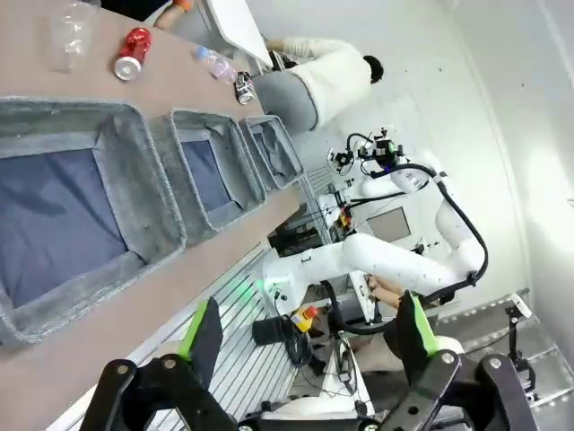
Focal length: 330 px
please estimate depth for pixel x=260, y=313
Give it in inches. A rough figure will do. about 39 in
Which one's nearer, pixel x=511, y=59 or pixel x=470, y=206? pixel x=511, y=59
In this picture, how far from the camera is pixel x=405, y=171 (inches)? A rough figure will do. about 44 in
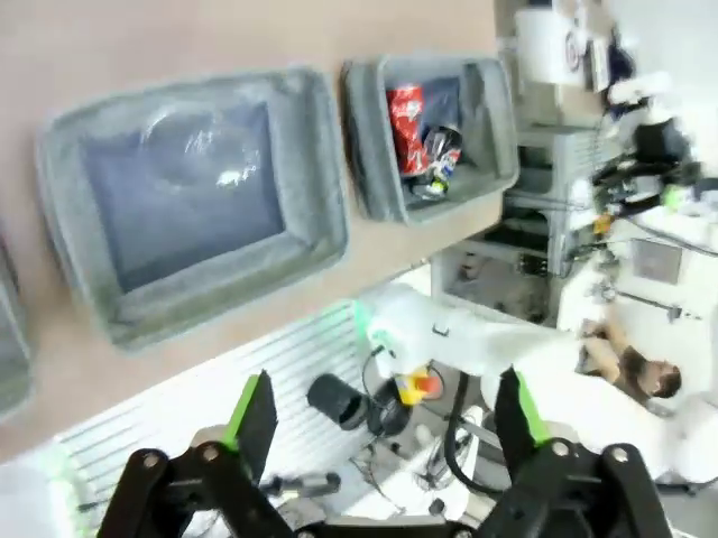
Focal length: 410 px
please estimate depth for pixel x=121, y=302
Give it in inches. A rough figure will do. about 14 in
Which one's nearer, pixel x=230, y=453 or pixel x=650, y=112? pixel x=230, y=453
In this picture, how far from the camera is pixel x=532, y=231 (inches)? A rough figure will do. about 80 in
